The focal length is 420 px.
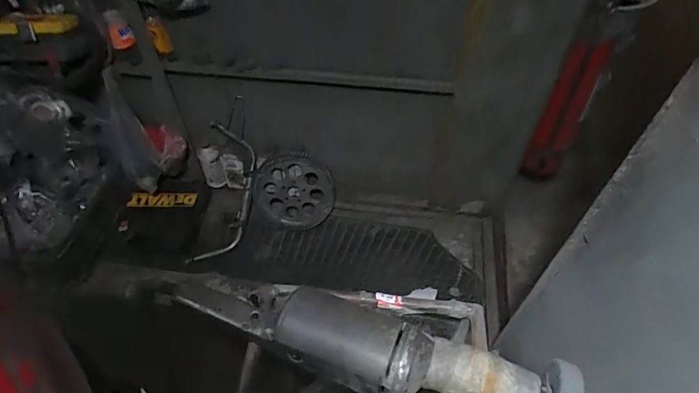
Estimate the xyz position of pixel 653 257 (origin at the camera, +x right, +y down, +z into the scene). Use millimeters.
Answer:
(448, 90, 617)

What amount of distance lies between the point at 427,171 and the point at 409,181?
0.259 feet

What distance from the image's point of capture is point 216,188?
1619 mm

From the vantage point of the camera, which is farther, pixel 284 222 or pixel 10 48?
pixel 284 222

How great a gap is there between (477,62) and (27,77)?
4.175 ft

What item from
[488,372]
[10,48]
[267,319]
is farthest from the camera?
[10,48]

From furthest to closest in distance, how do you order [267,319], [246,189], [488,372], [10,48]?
[246,189], [10,48], [267,319], [488,372]

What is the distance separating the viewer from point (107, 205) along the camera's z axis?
5.170 feet

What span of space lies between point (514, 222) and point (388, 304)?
108.4 cm

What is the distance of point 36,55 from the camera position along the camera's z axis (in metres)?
1.11

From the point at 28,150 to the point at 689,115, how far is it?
5.528 feet

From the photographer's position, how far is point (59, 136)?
134.0 centimetres

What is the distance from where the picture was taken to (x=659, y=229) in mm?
610

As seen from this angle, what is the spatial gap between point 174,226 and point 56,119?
1.666 ft

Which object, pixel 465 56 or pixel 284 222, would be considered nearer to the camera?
pixel 465 56

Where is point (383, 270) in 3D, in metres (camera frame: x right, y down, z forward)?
(0.124, 0.276, 1.553)

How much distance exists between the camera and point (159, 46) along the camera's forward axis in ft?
3.93

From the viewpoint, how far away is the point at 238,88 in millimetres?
1304

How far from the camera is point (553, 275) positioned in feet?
2.99

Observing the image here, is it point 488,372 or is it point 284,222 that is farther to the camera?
point 284,222

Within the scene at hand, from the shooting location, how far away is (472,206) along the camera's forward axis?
156.6cm

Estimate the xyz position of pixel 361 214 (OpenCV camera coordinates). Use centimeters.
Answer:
(4.8, 6.7, 160.2)

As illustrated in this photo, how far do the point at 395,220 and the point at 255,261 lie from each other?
1.822ft
